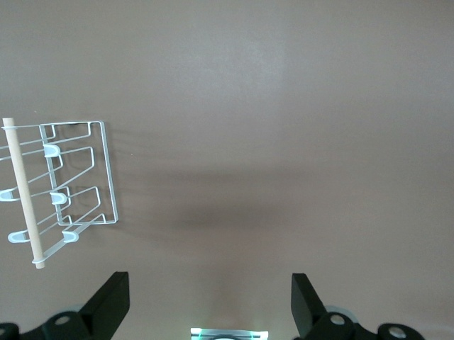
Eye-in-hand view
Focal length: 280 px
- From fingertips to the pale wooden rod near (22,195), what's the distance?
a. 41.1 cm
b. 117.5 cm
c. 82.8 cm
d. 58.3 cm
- a
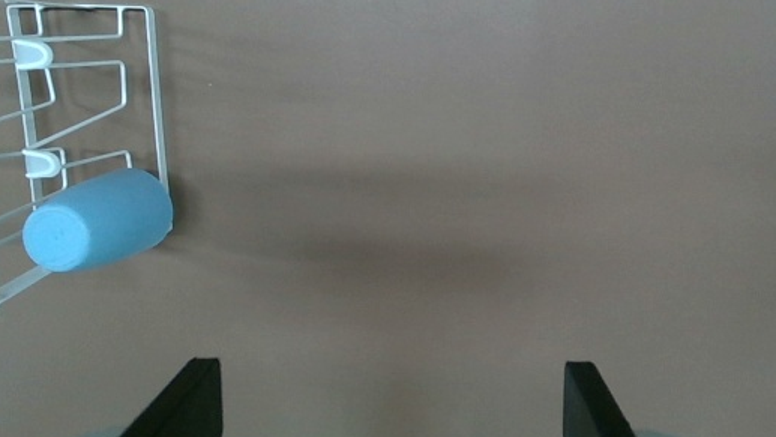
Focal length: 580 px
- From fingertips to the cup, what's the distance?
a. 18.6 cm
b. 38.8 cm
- b
